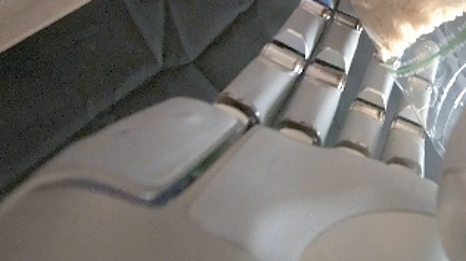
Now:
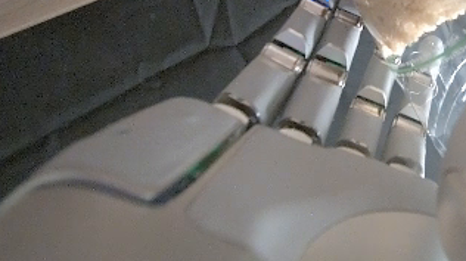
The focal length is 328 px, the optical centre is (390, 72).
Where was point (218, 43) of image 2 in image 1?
[173, 62]
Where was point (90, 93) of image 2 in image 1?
[37, 141]
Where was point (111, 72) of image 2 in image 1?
[56, 115]
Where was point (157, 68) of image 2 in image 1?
[108, 101]
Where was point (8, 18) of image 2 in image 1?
out of view
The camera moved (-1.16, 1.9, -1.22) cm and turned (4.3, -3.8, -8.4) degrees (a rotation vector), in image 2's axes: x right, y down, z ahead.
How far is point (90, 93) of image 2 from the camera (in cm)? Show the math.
In image 1: (37, 141)
Lens distortion: small, but non-square pixels can throw off triangulation
Estimated depth ≈ 40.1 cm
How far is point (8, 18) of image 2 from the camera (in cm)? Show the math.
In image 1: out of view, so can't triangulate
Estimated depth ≈ 30.8 cm
